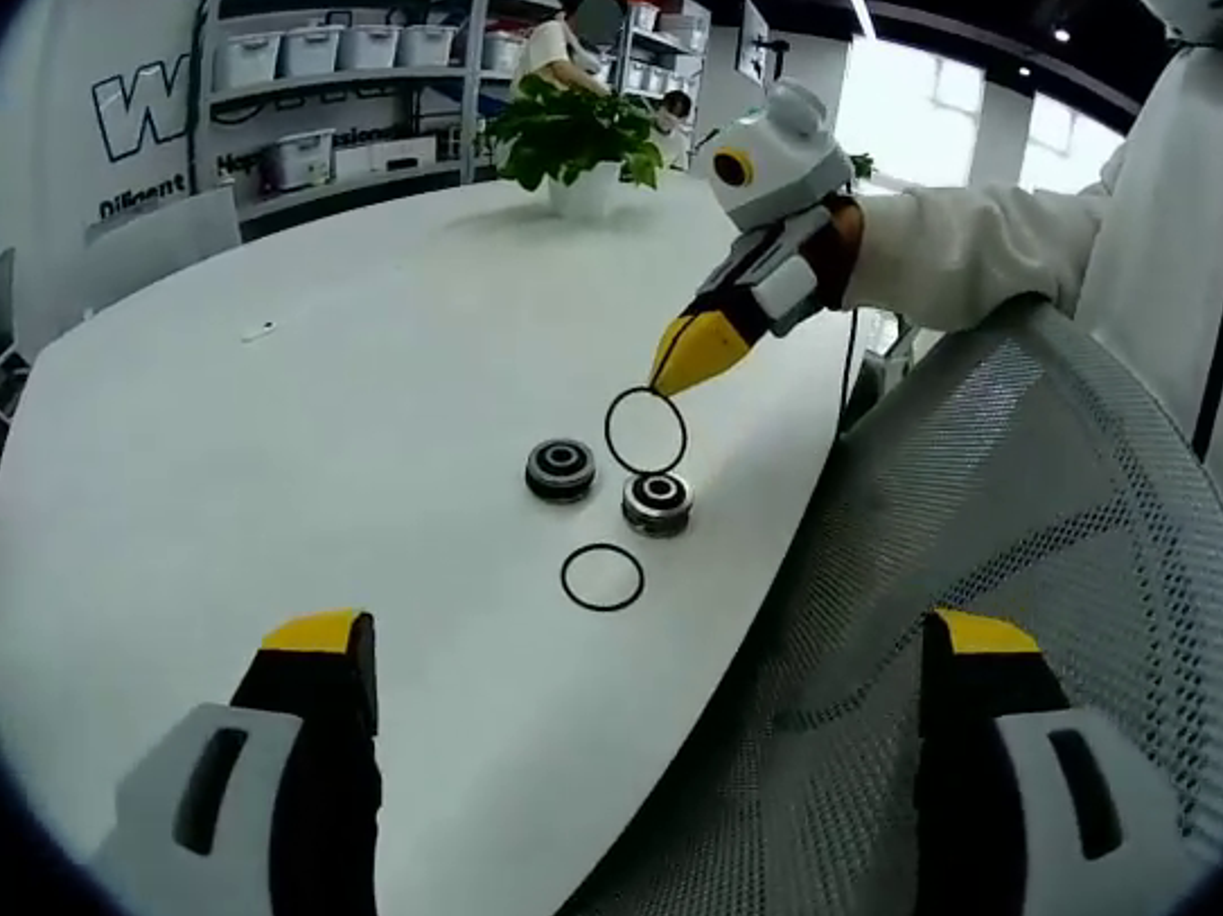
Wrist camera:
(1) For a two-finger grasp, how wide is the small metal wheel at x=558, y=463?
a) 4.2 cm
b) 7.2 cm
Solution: a) 4.2 cm
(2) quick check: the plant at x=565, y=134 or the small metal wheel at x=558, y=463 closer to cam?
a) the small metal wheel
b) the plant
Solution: a) the small metal wheel
